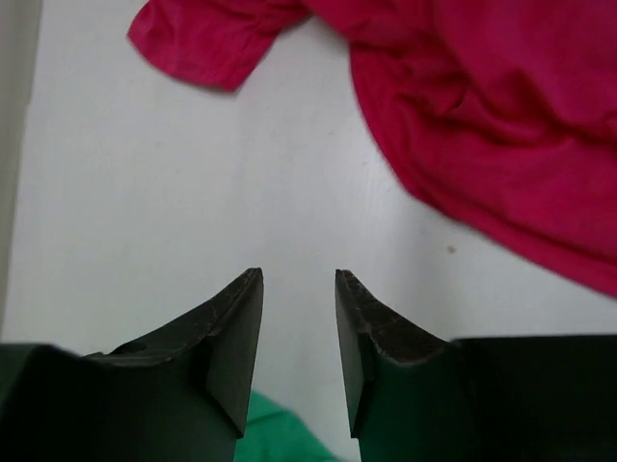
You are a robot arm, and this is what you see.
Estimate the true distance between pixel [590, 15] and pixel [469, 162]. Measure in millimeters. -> 101 mm
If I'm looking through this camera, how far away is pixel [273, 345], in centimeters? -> 31.3 cm
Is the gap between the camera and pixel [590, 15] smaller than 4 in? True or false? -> False
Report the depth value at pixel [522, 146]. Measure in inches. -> 9.1 in
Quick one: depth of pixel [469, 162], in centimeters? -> 24.1 cm
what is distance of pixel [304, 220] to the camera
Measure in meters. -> 0.306 m
